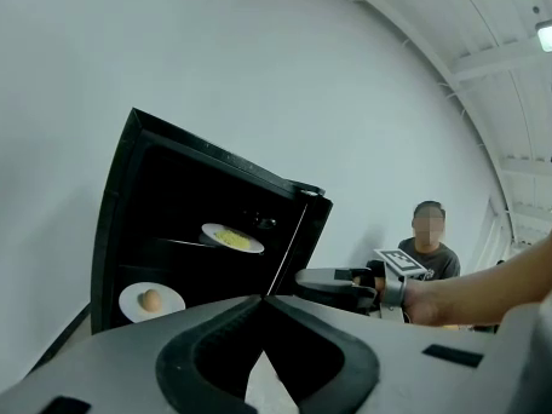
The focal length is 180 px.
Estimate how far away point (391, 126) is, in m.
1.114
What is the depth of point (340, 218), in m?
1.132
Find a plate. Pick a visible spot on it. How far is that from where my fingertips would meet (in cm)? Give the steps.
Where the fingertips would meet: at (272, 290), depth ≈ 11.0 cm
Plate: at (208, 229), depth ≈ 40.1 cm
Ahead = object depth − fingertip depth = 40.1 − 11.0 = 29.1 cm
Right of the fingertips ≈ -12.4 cm
Down from the fingertips ≈ -0.3 cm
Distance = √(ahead² + right² + down²) = √(29.1² + (-12.4)² + (-0.3)²) = 31.6 cm
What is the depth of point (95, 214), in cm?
62.0
